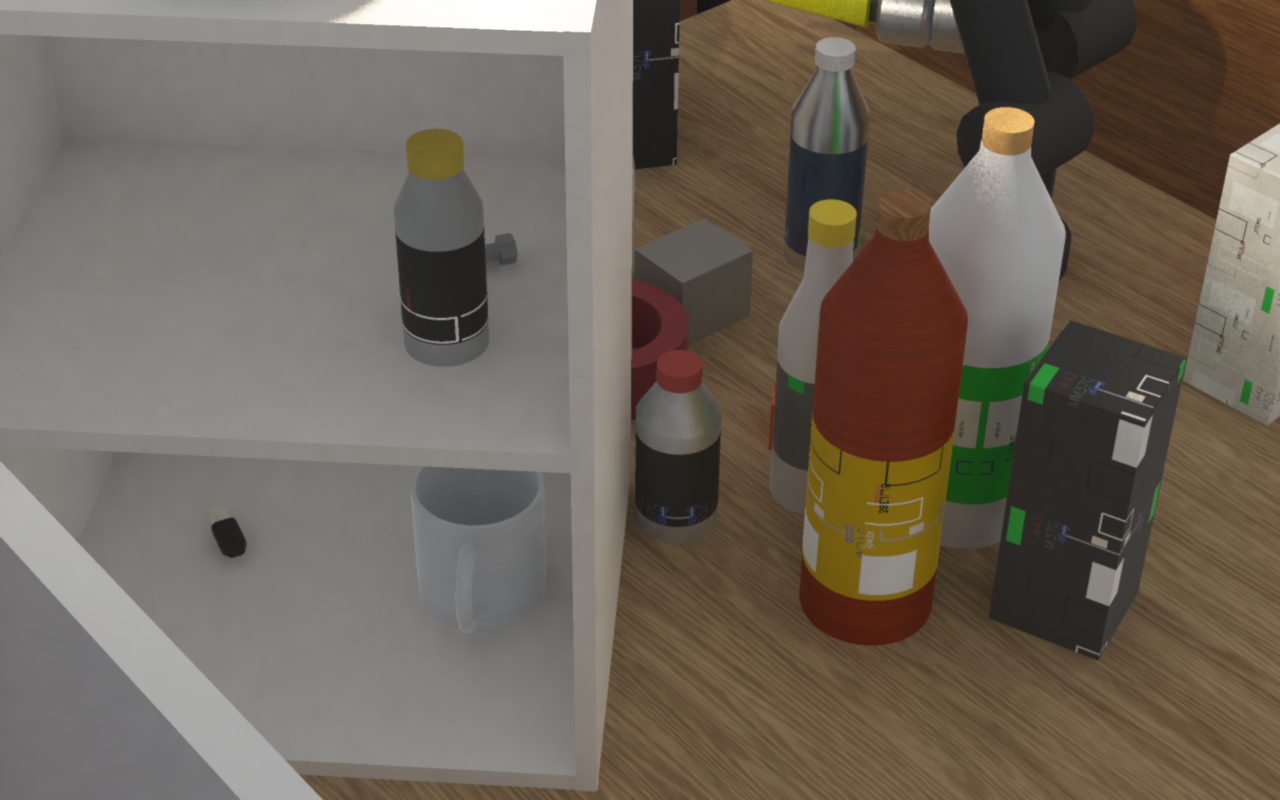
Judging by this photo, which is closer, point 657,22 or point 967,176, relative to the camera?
point 967,176

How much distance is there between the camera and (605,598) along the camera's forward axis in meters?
1.271

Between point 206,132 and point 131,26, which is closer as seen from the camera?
point 131,26

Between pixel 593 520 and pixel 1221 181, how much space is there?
3.298 ft

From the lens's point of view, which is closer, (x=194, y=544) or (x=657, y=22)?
(x=194, y=544)

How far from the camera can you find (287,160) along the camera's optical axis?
4.398 feet

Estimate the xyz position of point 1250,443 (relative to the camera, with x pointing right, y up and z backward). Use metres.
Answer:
(0.442, -0.032, -1.539)

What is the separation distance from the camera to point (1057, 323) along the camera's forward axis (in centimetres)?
165.3

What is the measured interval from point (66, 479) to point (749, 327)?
536mm

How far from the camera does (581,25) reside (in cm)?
96.4

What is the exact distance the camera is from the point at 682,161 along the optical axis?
6.020 feet

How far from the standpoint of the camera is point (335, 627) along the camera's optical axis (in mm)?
1366

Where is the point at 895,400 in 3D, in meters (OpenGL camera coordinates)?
(0.150, 0.000, -1.249)

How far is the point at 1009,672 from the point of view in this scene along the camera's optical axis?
1.356m

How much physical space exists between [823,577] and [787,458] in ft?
0.398

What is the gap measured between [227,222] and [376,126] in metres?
0.119

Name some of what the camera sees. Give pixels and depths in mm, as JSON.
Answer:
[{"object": "block", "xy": [700, 275], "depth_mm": 1594}]

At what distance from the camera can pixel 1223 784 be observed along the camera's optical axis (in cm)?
128.3
